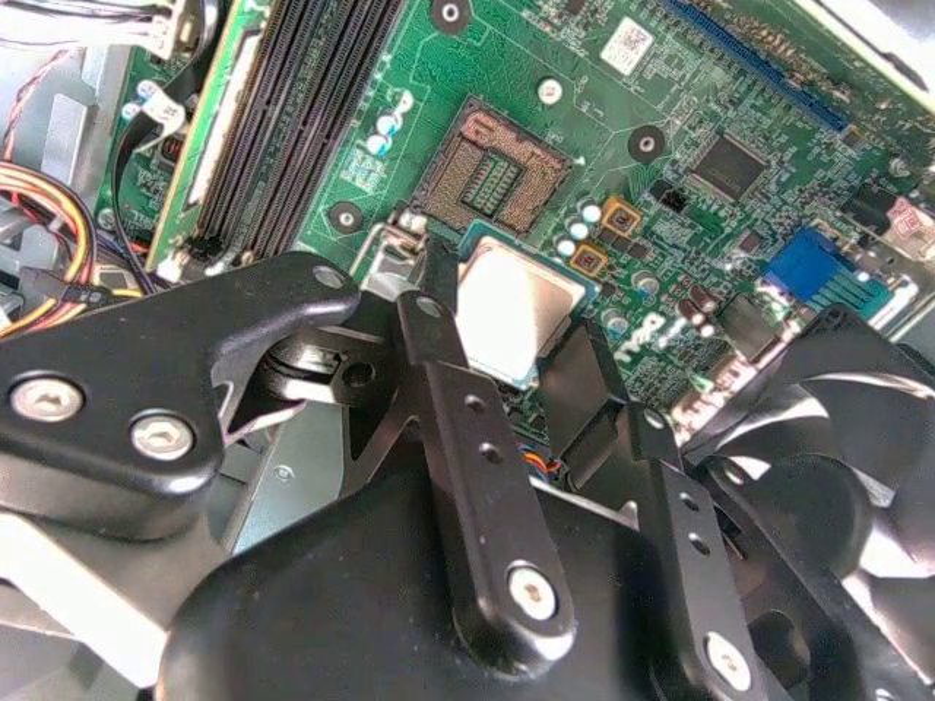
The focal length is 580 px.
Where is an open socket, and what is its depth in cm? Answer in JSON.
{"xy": [490, 175], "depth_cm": 19.8}
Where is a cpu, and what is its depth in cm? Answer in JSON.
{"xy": [512, 305], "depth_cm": 15.1}
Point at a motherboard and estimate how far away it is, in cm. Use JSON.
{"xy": [701, 88], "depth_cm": 18.4}
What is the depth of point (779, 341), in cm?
19.6
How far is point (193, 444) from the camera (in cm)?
6.4
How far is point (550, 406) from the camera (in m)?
0.147
